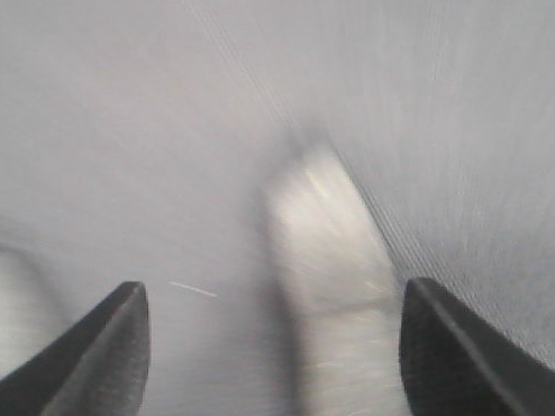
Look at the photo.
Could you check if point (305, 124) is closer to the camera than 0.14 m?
no
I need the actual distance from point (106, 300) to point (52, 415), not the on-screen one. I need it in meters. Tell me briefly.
Roughly 0.039 m.
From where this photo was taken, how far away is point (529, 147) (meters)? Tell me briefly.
Estimated at 0.208 m.
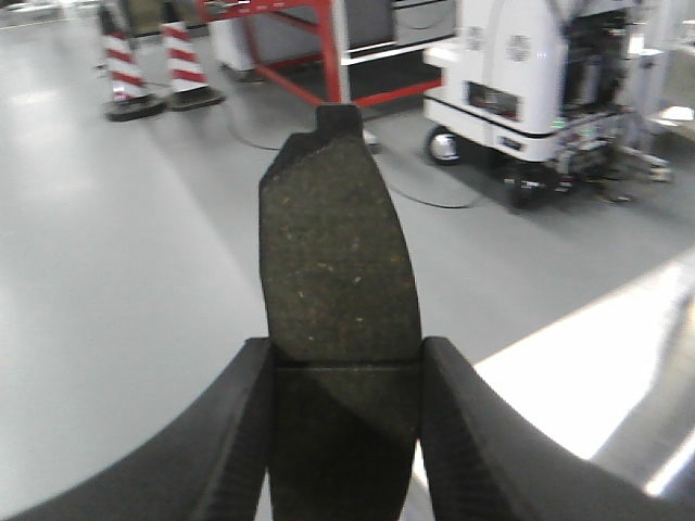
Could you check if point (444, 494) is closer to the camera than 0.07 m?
no
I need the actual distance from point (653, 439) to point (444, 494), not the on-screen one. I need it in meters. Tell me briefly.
Roughly 0.381 m.
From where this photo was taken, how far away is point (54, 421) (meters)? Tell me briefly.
Estimated at 1.415 m.
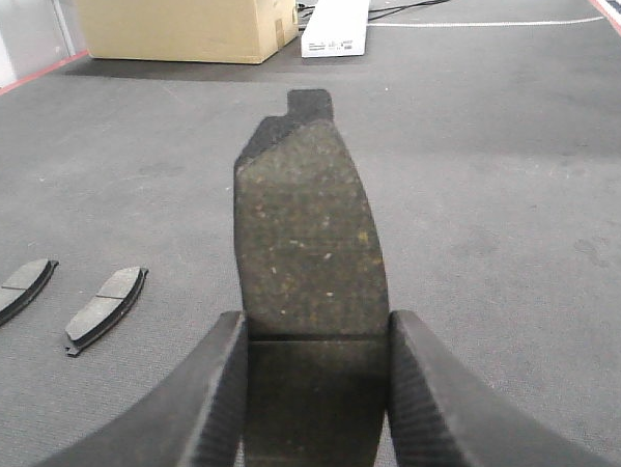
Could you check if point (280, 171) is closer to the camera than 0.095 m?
no
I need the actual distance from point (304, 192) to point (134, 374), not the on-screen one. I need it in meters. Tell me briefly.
Roughly 0.368 m.
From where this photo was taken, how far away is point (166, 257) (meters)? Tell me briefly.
Estimated at 0.562 m.
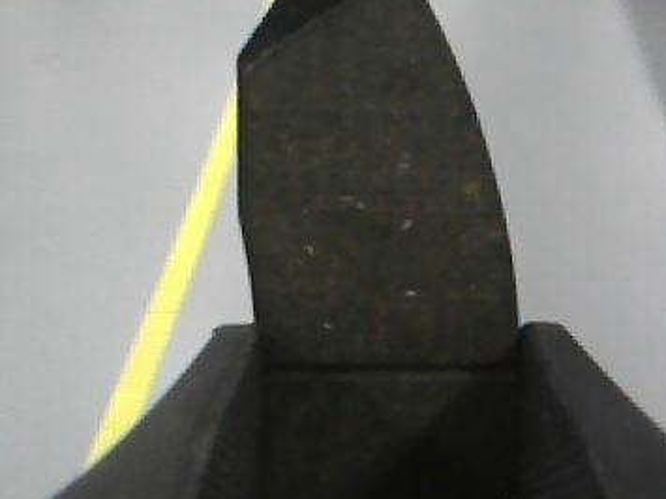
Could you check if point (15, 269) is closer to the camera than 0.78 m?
no
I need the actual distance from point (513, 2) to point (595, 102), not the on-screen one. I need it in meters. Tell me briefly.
Roughly 0.613 m.
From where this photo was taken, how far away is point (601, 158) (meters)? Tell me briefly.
Estimated at 1.955 m.
